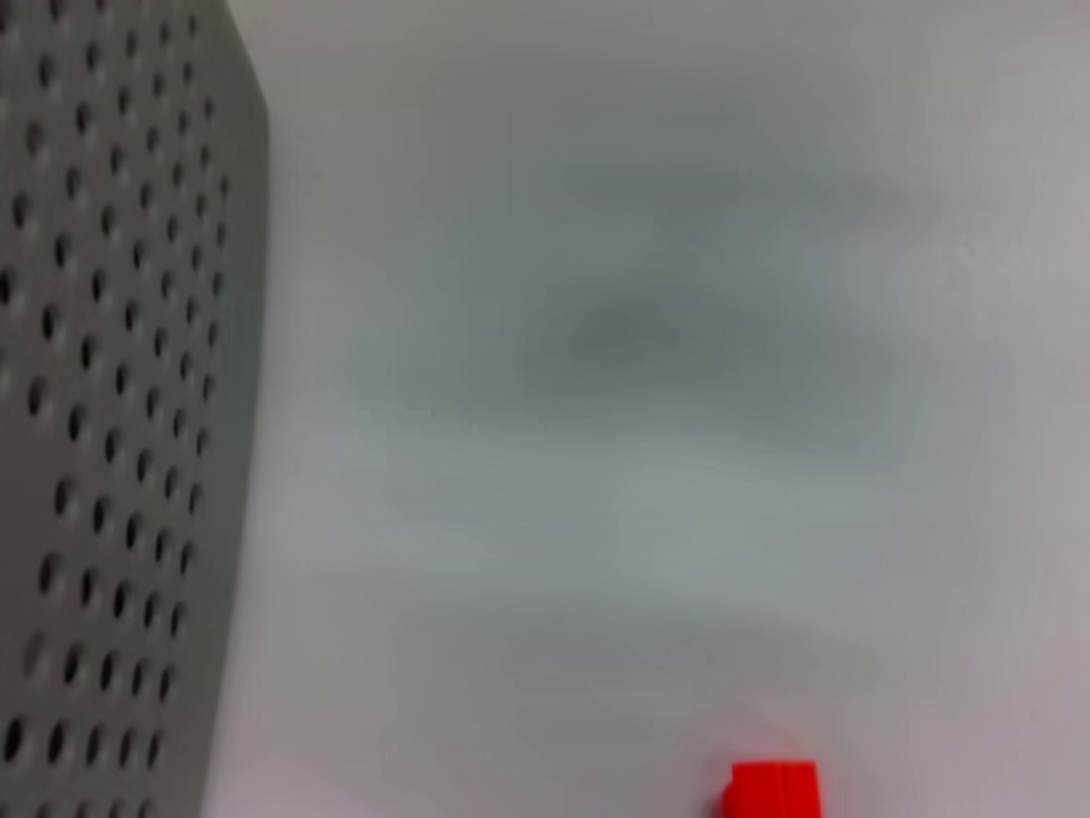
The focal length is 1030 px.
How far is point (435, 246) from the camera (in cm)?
23.7
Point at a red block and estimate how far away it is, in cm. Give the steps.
Location: (770, 793)
Opposite edges: (724, 789), (820, 789)
Apparent size = 820 - 724 = 96 px
Real size ≈ 1.7 cm
Depth = focal length × real size / apparent size = 1030 × 1.7 / 96 = 18.2 cm
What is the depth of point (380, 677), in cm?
20.6
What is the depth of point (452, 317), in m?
0.23
